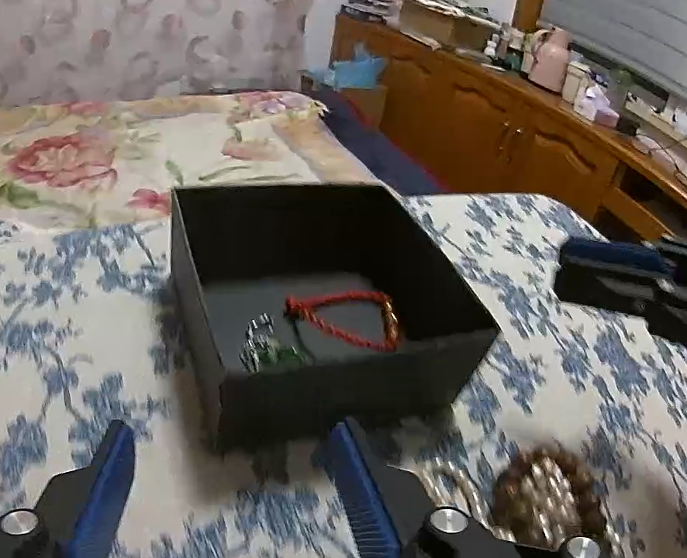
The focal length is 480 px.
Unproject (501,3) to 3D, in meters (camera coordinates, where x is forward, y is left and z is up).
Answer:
(1.814, -0.775, 1.221)

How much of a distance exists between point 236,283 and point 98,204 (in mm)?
645

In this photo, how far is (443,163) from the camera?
5.842ft

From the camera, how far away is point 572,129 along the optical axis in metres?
1.322

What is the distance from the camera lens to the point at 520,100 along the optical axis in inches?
57.33

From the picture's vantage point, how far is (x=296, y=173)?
104.7 centimetres

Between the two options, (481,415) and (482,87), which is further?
(482,87)

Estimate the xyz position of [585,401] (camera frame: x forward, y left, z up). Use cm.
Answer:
(27.3, -16.0, -7.4)

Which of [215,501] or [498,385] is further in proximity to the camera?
[498,385]

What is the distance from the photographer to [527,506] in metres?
0.187

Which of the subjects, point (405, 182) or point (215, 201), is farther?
point (405, 182)

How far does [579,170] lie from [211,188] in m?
1.382

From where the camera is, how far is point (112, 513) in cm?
8.2

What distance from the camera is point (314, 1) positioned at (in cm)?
202.3

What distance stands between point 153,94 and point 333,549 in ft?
6.955

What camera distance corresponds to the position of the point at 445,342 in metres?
0.193

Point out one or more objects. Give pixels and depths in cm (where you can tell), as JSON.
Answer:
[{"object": "wooden dresser", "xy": [508, 124], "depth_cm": 151.3}, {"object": "floral quilt", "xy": [81, 163], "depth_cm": 90.3}, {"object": "brown beaded bracelet", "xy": [547, 496]}, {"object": "red cord bracelet", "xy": [353, 310]}, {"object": "black open box", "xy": [345, 380], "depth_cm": 18.2}]

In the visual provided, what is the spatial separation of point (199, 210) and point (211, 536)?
0.539 ft
